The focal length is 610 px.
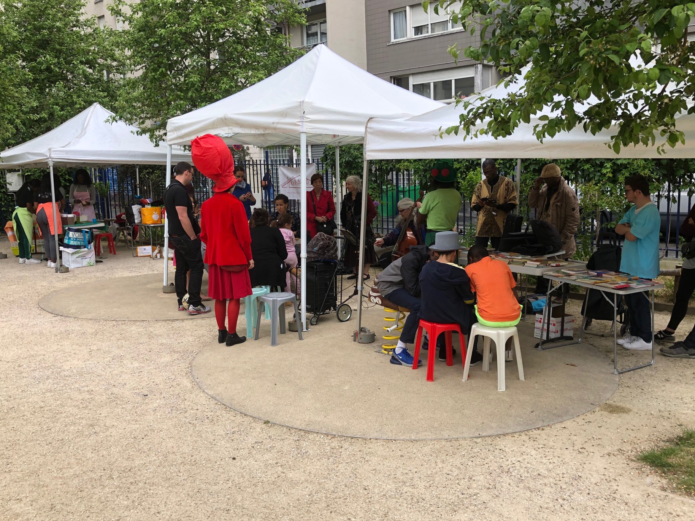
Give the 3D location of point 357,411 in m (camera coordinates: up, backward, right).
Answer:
(-1.16, -4.65, 0.08)

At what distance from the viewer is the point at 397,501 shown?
3.40 m

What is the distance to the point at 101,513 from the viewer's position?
133 inches

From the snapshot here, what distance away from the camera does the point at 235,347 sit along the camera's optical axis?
6.38m

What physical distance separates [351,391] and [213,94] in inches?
416

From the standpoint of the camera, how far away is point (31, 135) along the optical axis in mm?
18183

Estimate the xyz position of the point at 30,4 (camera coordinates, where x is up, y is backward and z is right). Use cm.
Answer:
(769, -1826, -952)

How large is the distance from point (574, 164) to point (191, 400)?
28.6 feet

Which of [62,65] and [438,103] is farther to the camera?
[62,65]

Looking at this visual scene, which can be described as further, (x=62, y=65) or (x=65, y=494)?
(x=62, y=65)

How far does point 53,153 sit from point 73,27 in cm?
1044

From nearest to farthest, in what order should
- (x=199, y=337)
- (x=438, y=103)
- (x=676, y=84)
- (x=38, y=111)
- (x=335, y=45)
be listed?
(x=676, y=84)
(x=199, y=337)
(x=438, y=103)
(x=38, y=111)
(x=335, y=45)

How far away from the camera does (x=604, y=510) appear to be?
3261mm

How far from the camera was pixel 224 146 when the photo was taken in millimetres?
6441

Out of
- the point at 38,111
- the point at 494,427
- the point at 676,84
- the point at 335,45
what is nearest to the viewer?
the point at 676,84

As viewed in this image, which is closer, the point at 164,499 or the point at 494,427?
the point at 164,499

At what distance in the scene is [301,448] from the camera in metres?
4.10

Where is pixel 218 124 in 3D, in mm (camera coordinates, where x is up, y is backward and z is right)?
(1650, -7338, -1560)

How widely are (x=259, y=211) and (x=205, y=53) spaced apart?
9.07 m

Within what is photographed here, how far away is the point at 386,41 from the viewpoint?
23.7m

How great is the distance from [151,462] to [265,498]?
93 cm

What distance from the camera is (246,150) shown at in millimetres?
15925

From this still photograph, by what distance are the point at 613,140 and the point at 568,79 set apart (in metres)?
0.58
